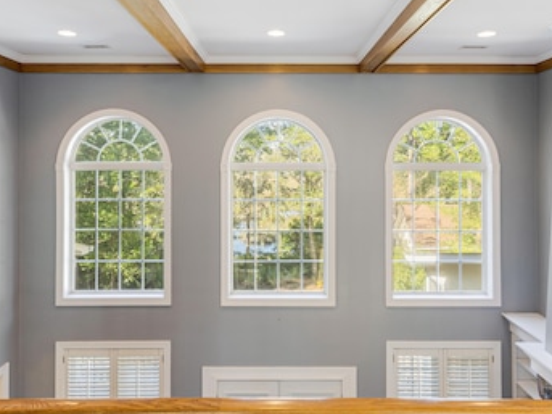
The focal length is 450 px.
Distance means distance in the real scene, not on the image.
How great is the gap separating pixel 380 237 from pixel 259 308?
132 cm

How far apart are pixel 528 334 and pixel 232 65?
3.51m

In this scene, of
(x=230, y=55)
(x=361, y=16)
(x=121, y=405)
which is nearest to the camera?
(x=121, y=405)

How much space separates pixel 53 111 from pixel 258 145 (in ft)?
6.47

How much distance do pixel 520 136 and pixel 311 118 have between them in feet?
6.57

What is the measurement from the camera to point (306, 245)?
175 inches

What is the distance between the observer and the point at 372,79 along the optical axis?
4.14m

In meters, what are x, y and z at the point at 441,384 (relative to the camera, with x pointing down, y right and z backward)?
(1.62, 1.54, -4.33)

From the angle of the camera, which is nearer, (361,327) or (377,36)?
(377,36)

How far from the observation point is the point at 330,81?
4126 mm

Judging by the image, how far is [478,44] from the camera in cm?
360

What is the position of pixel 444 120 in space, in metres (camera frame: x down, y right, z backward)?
(-0.86, 1.65, -4.28)

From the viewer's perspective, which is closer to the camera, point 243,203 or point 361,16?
point 361,16

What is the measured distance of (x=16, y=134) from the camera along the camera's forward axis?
164 inches

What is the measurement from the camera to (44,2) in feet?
8.74

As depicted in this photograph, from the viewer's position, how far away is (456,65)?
407cm

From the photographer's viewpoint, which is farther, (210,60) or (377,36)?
(210,60)

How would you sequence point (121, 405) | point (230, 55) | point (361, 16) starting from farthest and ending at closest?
point (230, 55)
point (361, 16)
point (121, 405)

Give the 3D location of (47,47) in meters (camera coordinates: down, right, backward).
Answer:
(-1.38, -1.97, -3.71)

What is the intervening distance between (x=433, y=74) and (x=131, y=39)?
108 inches

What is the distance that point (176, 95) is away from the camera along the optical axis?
417 centimetres

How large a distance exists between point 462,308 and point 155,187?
10.4 feet

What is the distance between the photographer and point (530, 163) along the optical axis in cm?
423
